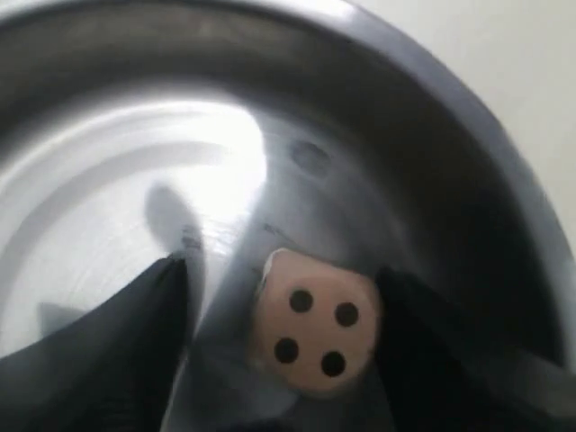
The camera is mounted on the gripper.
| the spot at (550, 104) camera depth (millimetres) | 141 |
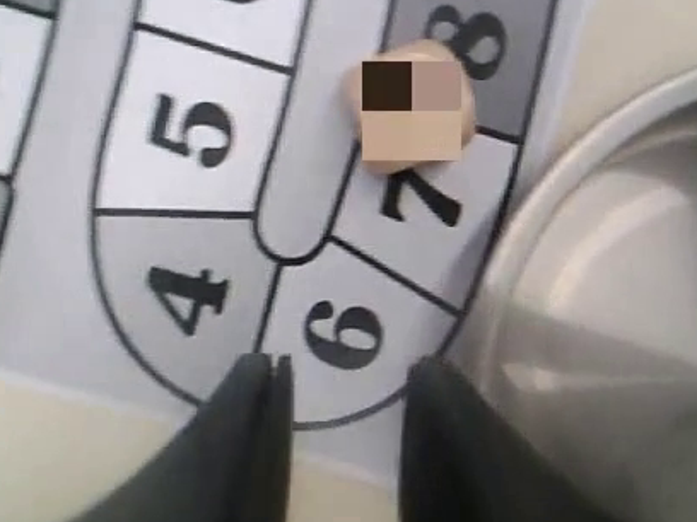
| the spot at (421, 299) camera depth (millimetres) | 245 |
